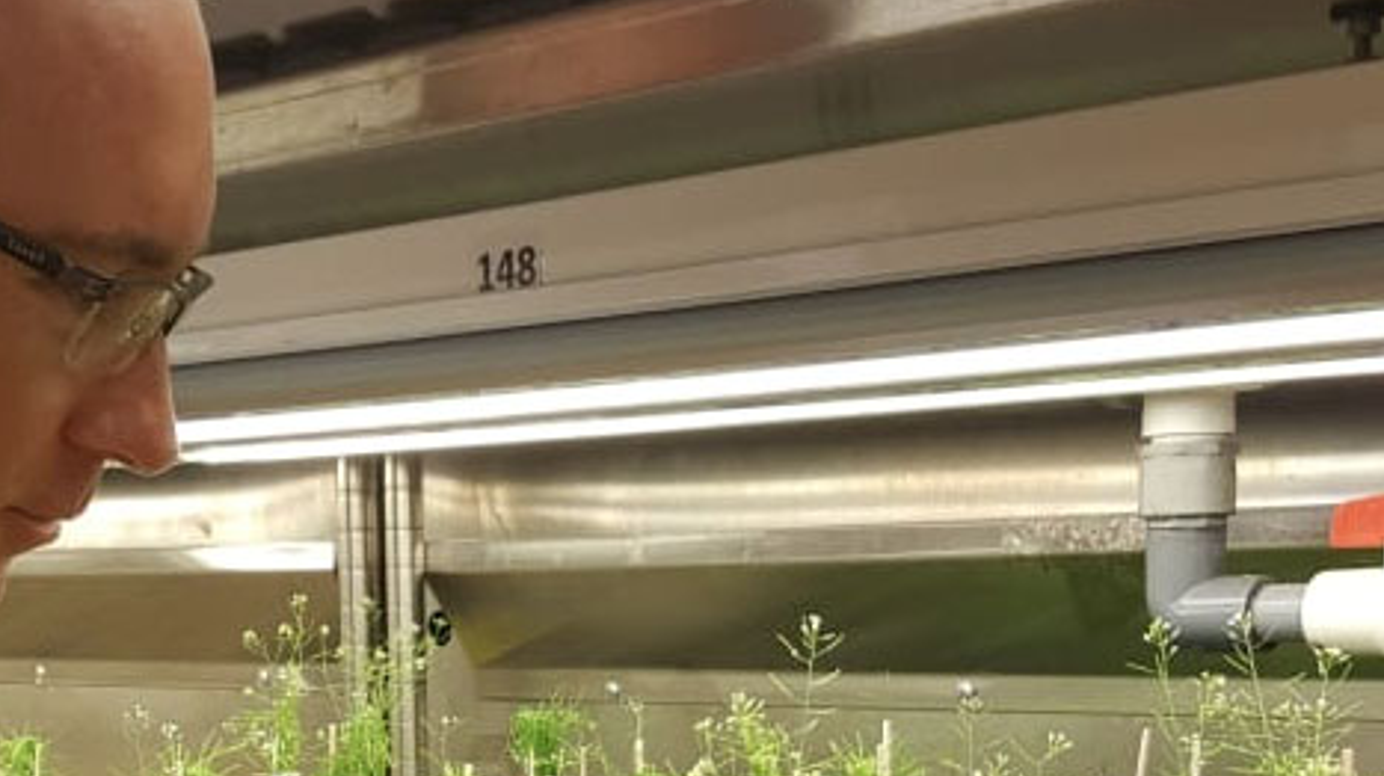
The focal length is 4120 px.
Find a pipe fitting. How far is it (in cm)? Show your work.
Pixel: (1189, 519)
Edge pixels: (1180, 392), (1201, 650)
Size in the image = sqrt((1201 - 1180)**2 + (650 - 392)**2) = 259 px
Real size ~ 10.4 cm
Depth = focal length * real size / size in the image = 4120 * 10.4 / 259 = 165.4 cm
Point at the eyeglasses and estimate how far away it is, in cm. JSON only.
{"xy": [93, 288], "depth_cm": 126.4}
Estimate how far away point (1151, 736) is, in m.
1.828
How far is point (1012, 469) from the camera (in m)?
1.875
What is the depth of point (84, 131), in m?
1.243
